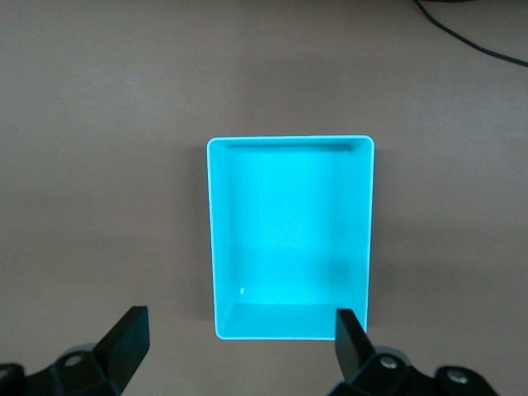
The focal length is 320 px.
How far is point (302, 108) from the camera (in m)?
0.545
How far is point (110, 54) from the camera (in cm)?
54.6
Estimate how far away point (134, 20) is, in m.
0.536
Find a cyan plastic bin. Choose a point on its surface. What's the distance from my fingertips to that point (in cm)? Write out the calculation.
Where the fingertips would meet: pixel (245, 315), depth ≈ 16.4 cm
Cyan plastic bin: pixel (290, 197), depth ≈ 56.8 cm
Forward = object depth - fingertip depth = 56.8 - 16.4 = 40.4 cm
Right of the fingertips ≈ 5.5 cm
Down from the fingertips ≈ -6.3 cm
Straight-line distance = √(forward² + right² + down²) = √(40.4² + 5.5² + (-6.3)²) = 41.3 cm
